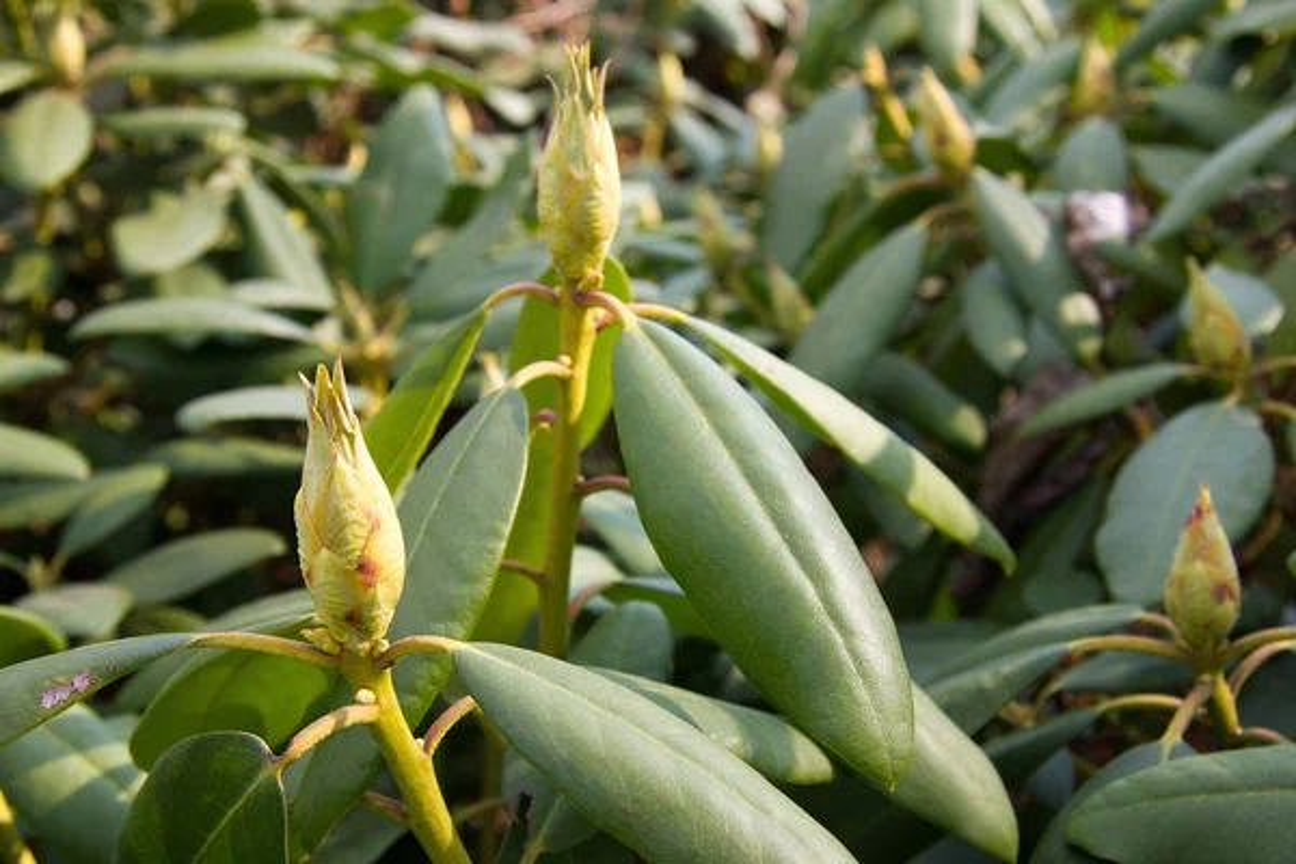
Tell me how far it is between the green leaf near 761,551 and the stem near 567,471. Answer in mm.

48 millimetres

